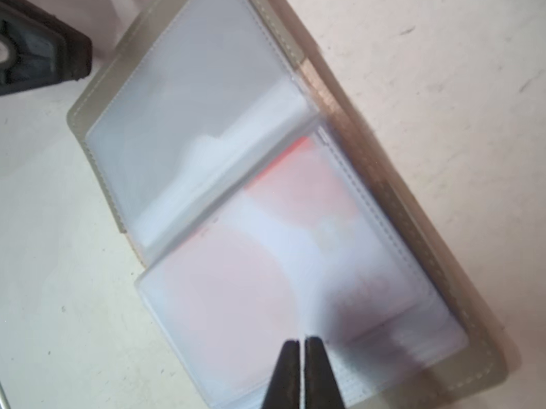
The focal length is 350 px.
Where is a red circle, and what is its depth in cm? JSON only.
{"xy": [320, 188], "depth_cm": 10.6}
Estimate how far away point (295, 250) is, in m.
0.112
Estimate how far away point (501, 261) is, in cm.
9.3
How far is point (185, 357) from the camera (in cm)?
13.6
